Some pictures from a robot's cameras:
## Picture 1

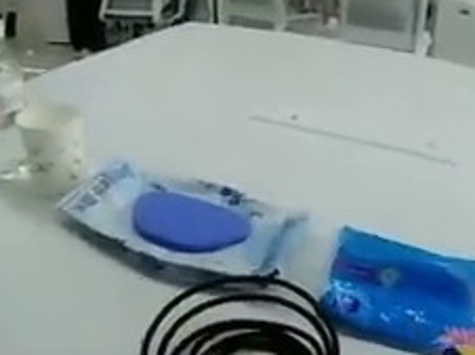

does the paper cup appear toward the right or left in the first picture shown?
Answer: Left.
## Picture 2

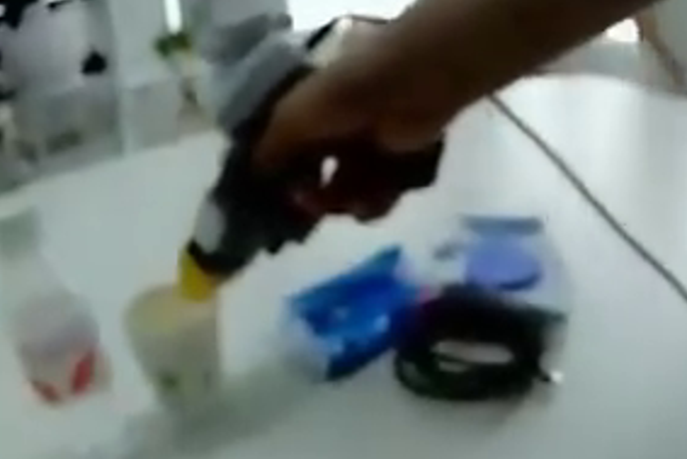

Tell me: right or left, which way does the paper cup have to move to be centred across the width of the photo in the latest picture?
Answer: Right.
